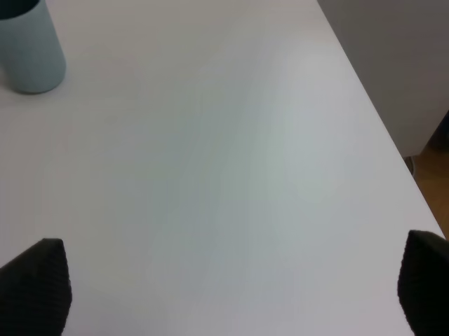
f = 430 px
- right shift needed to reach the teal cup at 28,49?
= no
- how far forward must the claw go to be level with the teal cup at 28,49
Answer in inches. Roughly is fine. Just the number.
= 13
